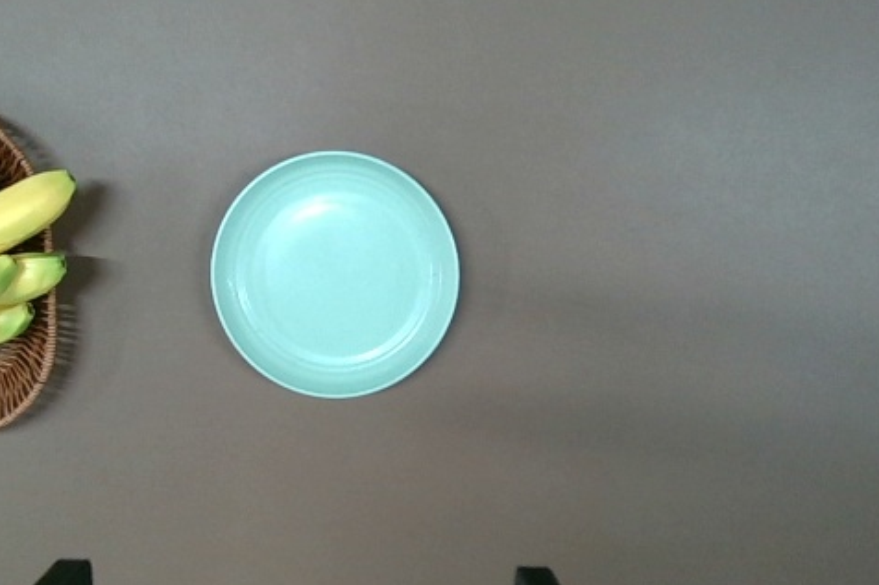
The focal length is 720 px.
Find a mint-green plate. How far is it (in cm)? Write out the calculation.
Location: (333, 253)
Edges: (211, 274), (458, 274)
Span in pixels = 458 − 211 = 247 px
Actual span ≈ 19.8 cm
Depth = focal length × actual span ÷ span in pixels = 720 × 19.8 ÷ 247 = 57.7 cm
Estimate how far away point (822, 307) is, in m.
0.587
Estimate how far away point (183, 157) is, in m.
0.581
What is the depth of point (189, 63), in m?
0.566
